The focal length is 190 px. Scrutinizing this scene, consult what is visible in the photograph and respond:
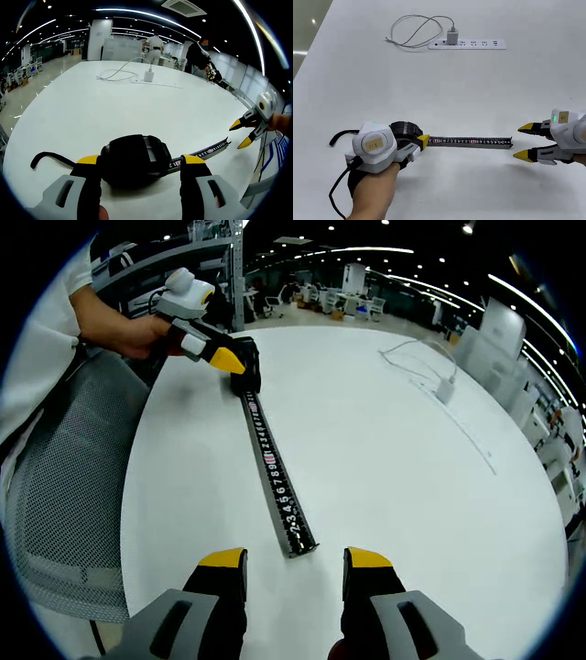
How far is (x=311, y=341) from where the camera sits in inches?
18.10

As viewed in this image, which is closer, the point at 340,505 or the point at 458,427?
the point at 340,505

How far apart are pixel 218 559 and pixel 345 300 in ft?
13.639

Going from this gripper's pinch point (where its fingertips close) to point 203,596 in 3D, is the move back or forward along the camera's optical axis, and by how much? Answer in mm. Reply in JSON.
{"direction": "back", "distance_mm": 71}

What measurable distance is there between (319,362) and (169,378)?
33.3 centimetres

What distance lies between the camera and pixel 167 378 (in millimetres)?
341

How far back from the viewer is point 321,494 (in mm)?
195

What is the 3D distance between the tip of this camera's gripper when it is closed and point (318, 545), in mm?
39

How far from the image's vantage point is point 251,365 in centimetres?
26.5

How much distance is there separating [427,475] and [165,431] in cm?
37.3

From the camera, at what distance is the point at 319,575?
145 millimetres

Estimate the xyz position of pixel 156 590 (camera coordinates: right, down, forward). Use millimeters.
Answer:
(-133, 130, 113)

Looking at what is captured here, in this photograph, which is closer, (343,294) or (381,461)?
(381,461)

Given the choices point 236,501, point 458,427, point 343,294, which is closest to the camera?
point 236,501

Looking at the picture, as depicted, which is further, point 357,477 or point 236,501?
point 357,477

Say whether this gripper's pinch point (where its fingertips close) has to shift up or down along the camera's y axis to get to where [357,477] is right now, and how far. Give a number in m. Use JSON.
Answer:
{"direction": "up", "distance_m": 0.034}

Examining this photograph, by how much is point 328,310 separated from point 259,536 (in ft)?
13.773

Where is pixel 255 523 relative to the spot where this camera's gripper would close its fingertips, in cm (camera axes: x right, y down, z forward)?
(-4.2, 0.4, 4.6)

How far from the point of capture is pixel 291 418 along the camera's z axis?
26.1cm

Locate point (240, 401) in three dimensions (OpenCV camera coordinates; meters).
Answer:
(-0.084, -0.079, 0.279)

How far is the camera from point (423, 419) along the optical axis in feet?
0.961

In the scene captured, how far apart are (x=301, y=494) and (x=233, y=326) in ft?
3.650

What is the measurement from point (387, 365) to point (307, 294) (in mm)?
4296

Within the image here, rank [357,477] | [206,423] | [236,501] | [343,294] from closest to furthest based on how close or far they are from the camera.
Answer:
[236,501] → [357,477] → [206,423] → [343,294]

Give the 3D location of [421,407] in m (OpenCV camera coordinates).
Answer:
(0.248, -0.090, 0.317)

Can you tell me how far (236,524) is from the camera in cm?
16.8

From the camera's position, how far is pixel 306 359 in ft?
1.245
